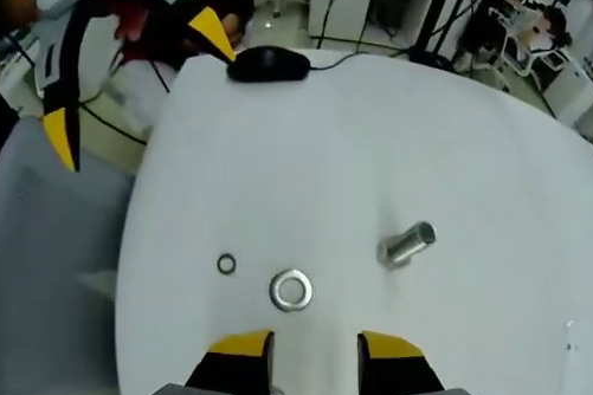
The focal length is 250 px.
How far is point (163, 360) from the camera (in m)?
0.176
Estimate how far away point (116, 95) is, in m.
0.624
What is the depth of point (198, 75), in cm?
29.2
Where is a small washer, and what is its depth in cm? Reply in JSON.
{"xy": [289, 276], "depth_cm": 20.7}
